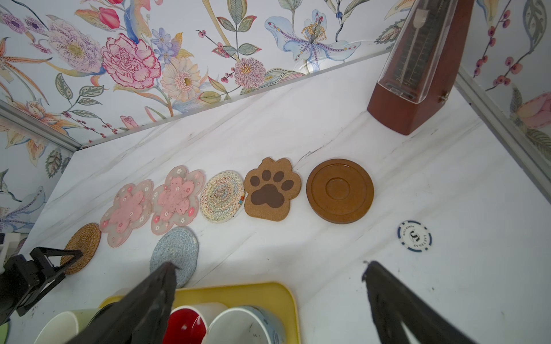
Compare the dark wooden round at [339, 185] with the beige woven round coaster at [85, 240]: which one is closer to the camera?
the dark wooden round
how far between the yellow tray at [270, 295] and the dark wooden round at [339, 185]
0.197 m
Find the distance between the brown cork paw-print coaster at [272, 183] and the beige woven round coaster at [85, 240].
0.483 m
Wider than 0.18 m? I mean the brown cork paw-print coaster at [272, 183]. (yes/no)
no
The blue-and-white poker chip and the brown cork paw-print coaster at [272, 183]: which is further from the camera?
the brown cork paw-print coaster
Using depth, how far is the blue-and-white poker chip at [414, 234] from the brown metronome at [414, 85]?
0.209 m
